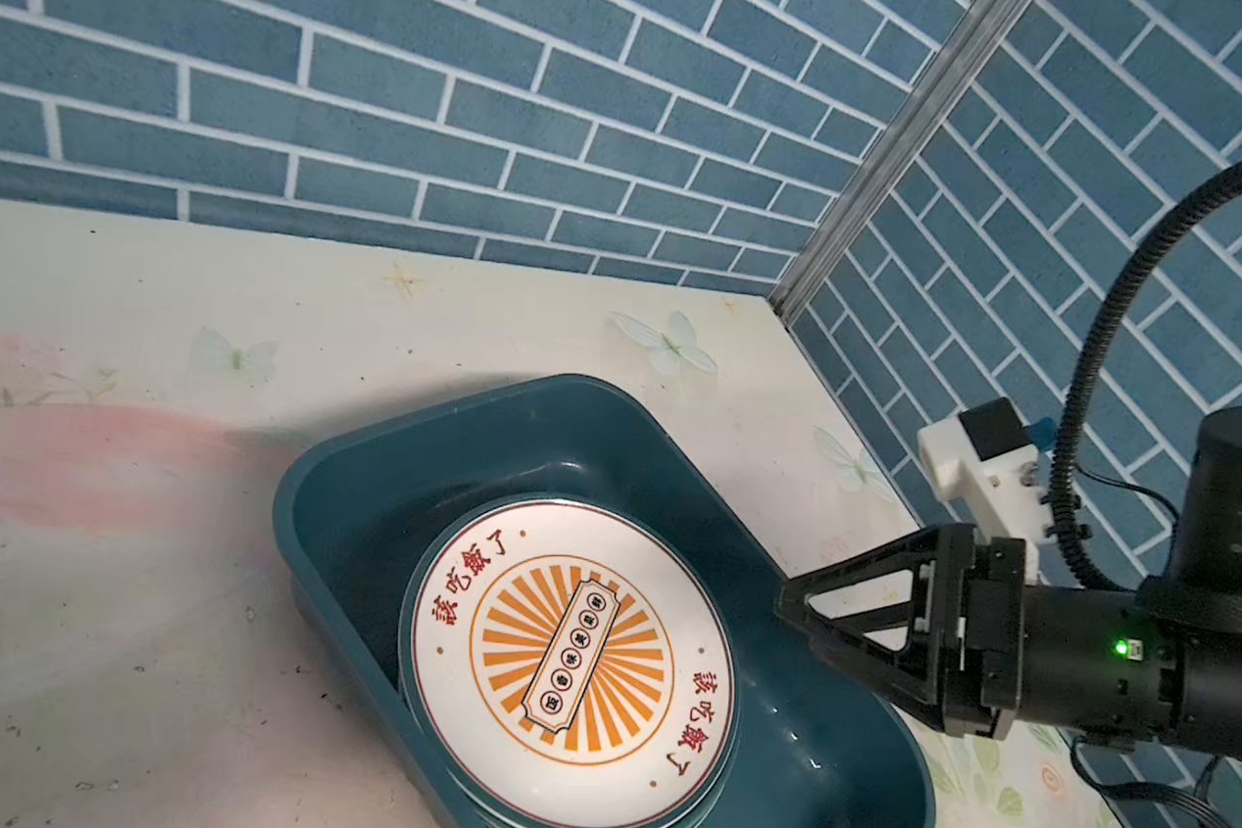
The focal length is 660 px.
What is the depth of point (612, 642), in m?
0.35
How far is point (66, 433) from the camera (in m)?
0.33
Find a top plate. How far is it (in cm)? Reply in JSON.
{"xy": [565, 657], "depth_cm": 33.4}
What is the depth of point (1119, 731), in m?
0.24
